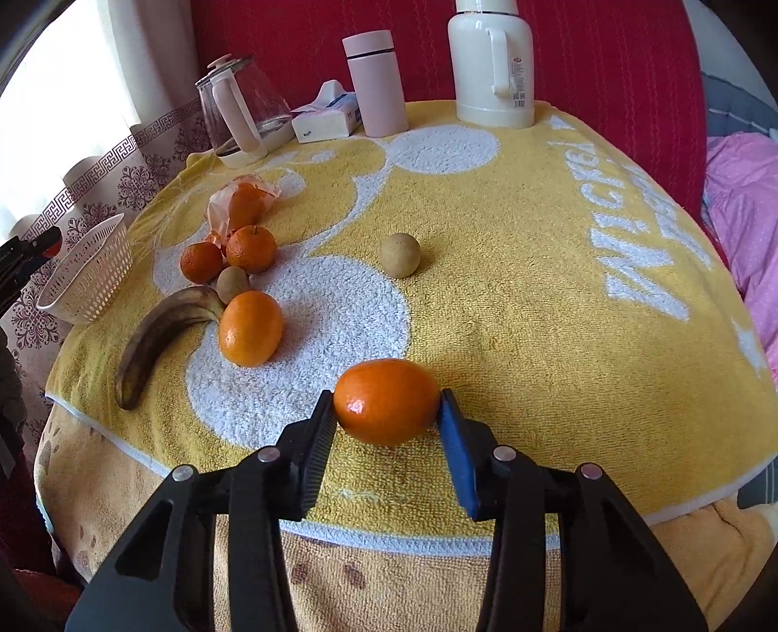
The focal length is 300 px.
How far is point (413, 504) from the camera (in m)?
0.105
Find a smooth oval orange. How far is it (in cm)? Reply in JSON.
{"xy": [387, 400], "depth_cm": 10.0}
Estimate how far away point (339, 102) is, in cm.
37.3
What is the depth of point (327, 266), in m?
0.209
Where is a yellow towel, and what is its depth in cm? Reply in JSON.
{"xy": [582, 321], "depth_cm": 14.4}
